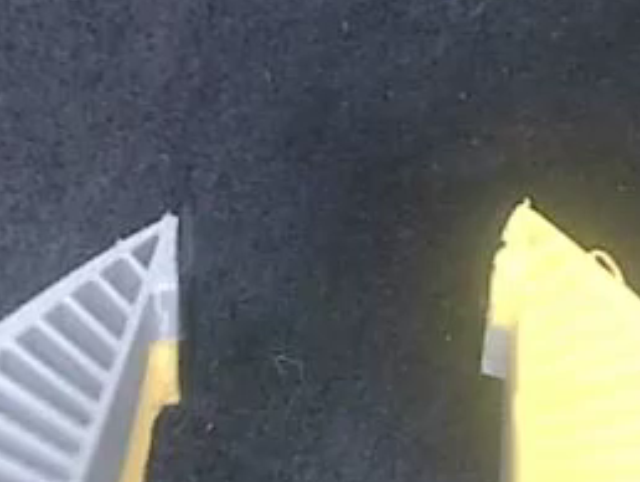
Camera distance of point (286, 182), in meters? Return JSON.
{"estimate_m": 0.153}
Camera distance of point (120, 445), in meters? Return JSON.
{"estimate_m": 0.109}
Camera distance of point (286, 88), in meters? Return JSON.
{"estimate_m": 0.149}
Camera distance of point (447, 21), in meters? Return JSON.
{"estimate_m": 0.147}
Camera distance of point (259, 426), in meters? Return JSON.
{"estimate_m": 0.164}
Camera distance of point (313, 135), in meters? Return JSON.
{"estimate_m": 0.151}
